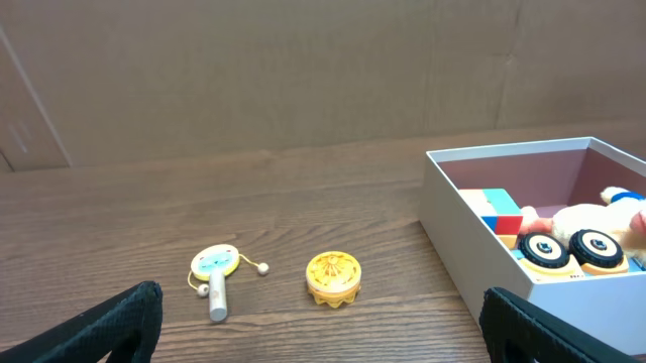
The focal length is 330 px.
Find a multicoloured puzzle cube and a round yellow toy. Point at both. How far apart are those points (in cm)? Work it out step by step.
Multicoloured puzzle cube: pixel (492, 205), depth ≈ 33.1 cm
Round yellow toy: pixel (333, 272), depth ≈ 30.5 cm
Gap across the image ≈ 17.3 cm
Depth gap = 33.1 - 30.5 = 2.6 cm
Total distance = √(gap across the image² + depth gap²) = √(17.3² + 2.6²) = 17.5 cm
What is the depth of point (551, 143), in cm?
35.9
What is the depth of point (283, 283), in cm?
32.5
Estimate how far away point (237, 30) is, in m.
0.516
